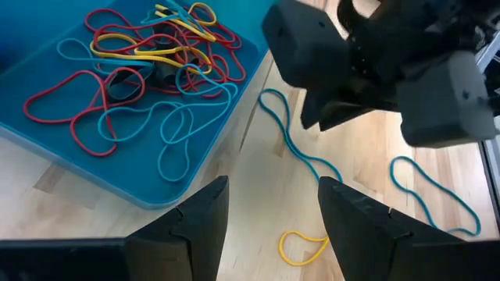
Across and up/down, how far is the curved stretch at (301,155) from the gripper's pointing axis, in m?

0.042 to the right, 0.052 down

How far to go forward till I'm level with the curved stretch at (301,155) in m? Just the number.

0.158

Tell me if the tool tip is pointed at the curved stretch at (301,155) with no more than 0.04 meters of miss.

No.

